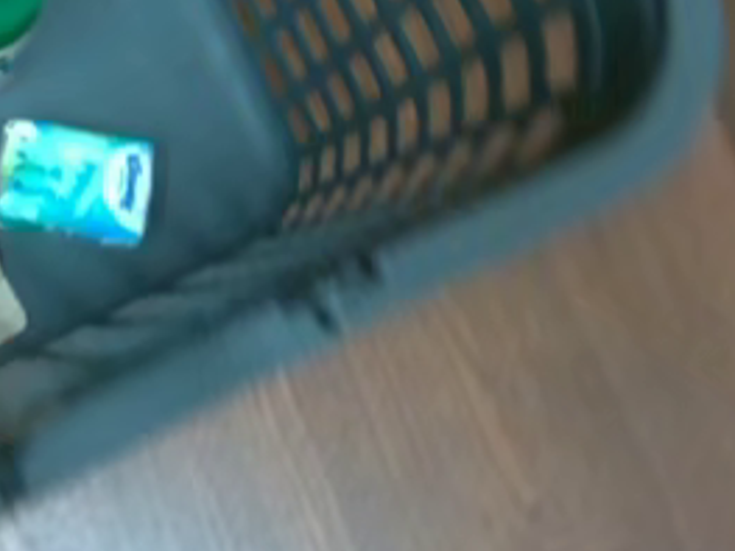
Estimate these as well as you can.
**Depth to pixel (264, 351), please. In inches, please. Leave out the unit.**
8.9

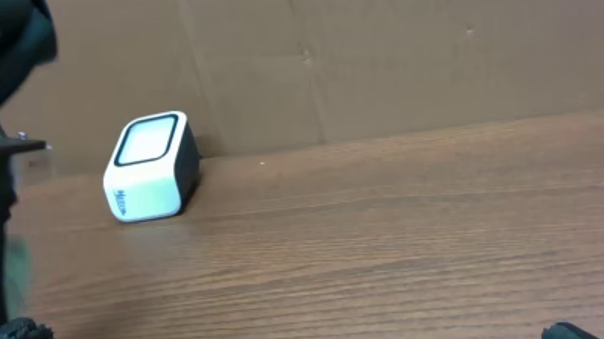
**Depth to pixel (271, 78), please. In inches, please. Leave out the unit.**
25.0

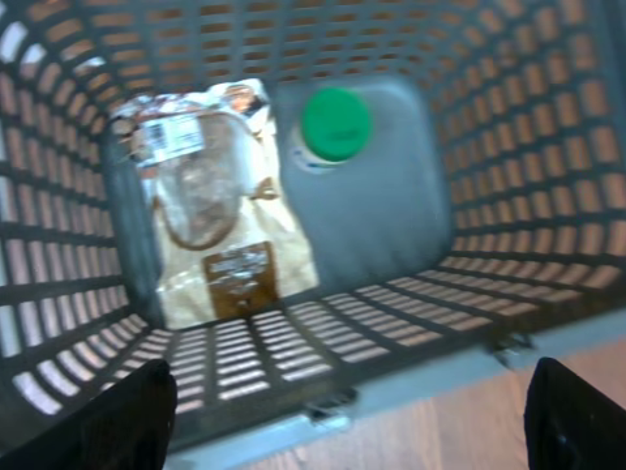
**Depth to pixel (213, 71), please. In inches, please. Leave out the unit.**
15.7

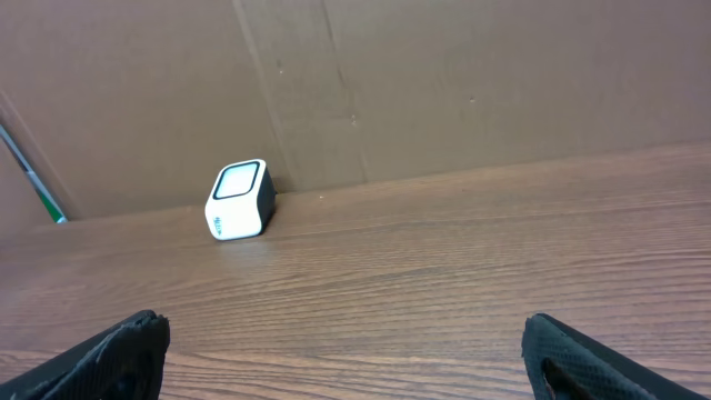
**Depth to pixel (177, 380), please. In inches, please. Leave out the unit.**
13.4

